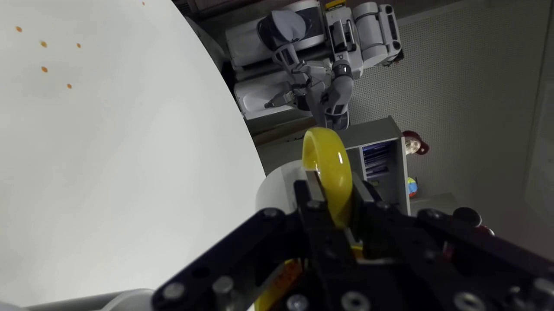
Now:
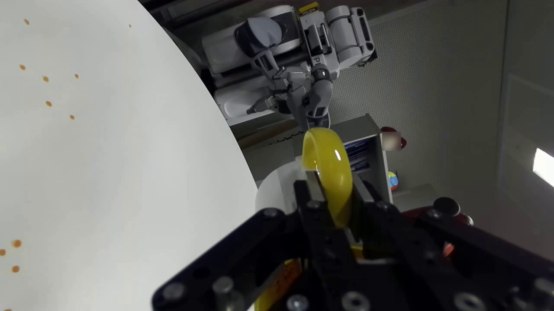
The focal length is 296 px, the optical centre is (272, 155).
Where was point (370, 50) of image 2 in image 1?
[397, 49]
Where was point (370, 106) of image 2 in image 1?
[394, 108]
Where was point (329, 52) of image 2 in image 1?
[353, 49]
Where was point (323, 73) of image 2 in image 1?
[344, 69]
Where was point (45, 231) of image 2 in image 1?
[27, 199]
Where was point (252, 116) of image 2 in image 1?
[270, 111]
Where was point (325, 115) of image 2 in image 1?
[344, 114]
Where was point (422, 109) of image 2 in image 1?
[448, 114]
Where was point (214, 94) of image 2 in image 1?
[234, 87]
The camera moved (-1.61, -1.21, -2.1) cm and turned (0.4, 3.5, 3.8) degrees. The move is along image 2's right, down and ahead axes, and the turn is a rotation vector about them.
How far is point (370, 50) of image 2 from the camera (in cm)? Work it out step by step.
Same point in image 1: (397, 49)
Lens distortion: small
With the camera's turn undone = (397, 49) rotated by (-0.4, -3.5, -3.8) degrees = (369, 46)
Parallax in y = 46 - 50 = -4 px, too small to triangulate
Depth by eye ≈ 177.3 cm
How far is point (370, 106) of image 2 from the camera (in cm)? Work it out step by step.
Same point in image 1: (394, 108)
Lens distortion: small
With the camera's turn undone = (394, 108) rotated by (-0.4, -3.5, -3.8) degrees = (370, 104)
Parallax in y = 104 - 106 = -2 px, too small to triangulate
Depth by eye ≈ 273.2 cm
